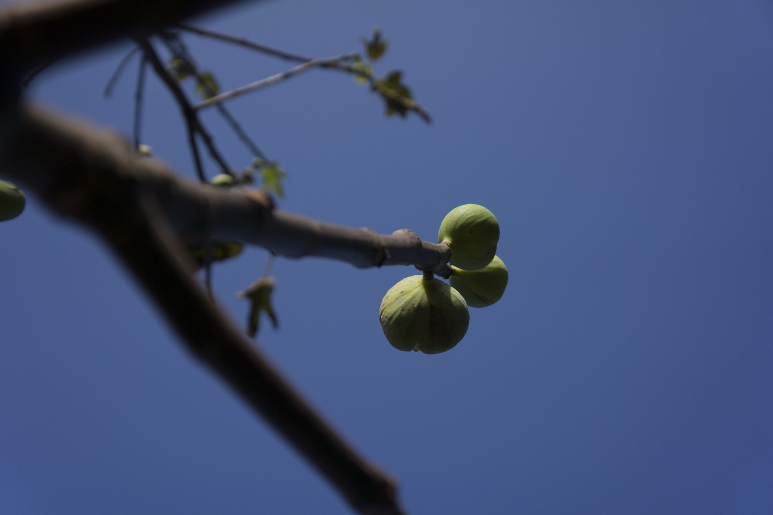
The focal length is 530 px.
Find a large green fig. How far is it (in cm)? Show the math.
Pixel: (423, 315)
Endpoints: (379, 310), (469, 322)
Size in pixels = √((469 - 379)² + (322 - 310)²) = 91 px
Physical size ≈ 5.0 cm
Distance from the camera = focal length × physical size / size in pixels = 530 × 5.0 / 91 = 29.1 cm
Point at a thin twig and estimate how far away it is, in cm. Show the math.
Pixel: (273, 79)
Endpoints: (193, 106), (355, 52)
Size in pixels = √((355 - 193)² + (106 - 52)²) = 171 px
Physical size ≈ 9.4 cm
Distance from the camera = focal length × physical size / size in pixels = 530 × 9.4 / 171 = 29.1 cm
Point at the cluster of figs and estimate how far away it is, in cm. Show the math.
Pixel: (439, 300)
Endpoints: (402, 349), (495, 218)
Size in pixels = √((495 - 402)² + (349 - 218)²) = 161 px
Physical size ≈ 8.7 cm
Distance from the camera = focal length × physical size / size in pixels = 530 × 8.7 / 161 = 28.6 cm
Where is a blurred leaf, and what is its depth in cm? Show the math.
Pixel: (397, 96)
Endpoints: (376, 77), (428, 123)
Size in pixels = √((428 - 376)² + (123 - 77)²) = 69 px
Physical size ≈ 4.5 cm
Distance from the camera = focal length × physical size / size in pixels = 530 × 4.5 / 69 = 34.6 cm
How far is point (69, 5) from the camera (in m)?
0.105
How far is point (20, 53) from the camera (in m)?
0.104
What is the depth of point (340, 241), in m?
0.157
